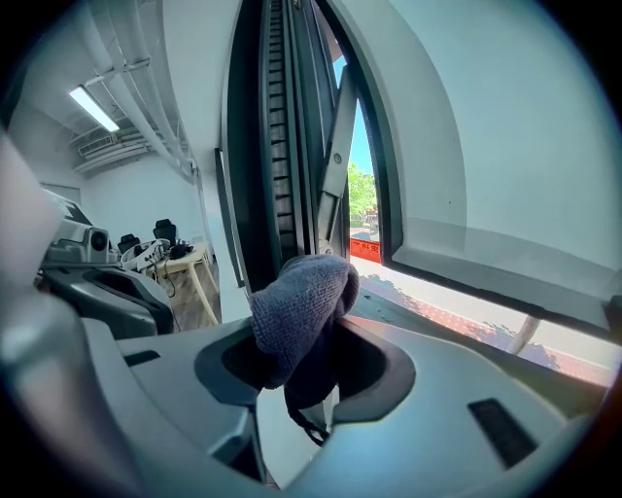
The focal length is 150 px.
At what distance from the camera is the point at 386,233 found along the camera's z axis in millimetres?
195

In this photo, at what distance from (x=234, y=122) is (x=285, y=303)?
154mm

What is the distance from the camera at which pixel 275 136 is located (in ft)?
0.329

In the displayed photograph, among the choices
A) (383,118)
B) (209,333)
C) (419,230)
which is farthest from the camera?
(419,230)

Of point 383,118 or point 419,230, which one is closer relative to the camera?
point 383,118

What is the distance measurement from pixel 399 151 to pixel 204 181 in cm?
303.8

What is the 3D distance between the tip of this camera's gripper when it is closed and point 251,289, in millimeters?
67

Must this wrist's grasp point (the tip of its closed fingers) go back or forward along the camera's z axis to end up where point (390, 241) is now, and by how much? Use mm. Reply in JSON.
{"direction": "forward", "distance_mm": 88}

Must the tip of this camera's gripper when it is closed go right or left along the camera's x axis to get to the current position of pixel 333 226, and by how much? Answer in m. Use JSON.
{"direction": "right", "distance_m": 0.035}

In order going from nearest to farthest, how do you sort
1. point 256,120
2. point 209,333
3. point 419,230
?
point 209,333, point 256,120, point 419,230

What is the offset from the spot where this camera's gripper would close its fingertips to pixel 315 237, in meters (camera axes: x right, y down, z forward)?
(0.013, -0.059, 0.023)

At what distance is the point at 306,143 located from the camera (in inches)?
4.20

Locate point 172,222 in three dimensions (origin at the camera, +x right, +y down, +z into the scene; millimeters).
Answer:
(-3068, -510, 2584)

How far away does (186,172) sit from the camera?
2.522 meters

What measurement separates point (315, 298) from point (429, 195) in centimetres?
20.3

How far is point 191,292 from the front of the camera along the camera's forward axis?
179.5cm

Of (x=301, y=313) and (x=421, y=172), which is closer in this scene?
(x=301, y=313)

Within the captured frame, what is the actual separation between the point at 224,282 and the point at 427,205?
7.688 ft

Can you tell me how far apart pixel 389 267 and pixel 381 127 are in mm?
194

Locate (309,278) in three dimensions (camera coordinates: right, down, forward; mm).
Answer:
(0, 17, 73)

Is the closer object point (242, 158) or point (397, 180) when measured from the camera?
point (242, 158)

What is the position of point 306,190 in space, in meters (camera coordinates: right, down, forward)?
(-0.002, -0.045, 0.115)

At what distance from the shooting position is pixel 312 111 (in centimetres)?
12.2

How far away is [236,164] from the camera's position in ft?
0.371

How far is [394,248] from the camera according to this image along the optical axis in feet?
0.655

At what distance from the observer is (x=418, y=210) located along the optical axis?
0.177 metres

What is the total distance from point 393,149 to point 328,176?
0.112 metres
